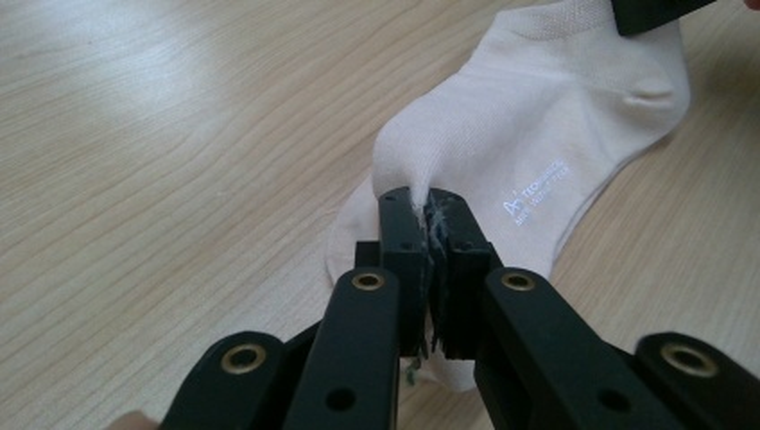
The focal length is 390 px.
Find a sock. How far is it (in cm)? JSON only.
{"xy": [565, 94], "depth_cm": 17.7}
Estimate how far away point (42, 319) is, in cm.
12.5
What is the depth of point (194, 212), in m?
0.150
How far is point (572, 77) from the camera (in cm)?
17.9
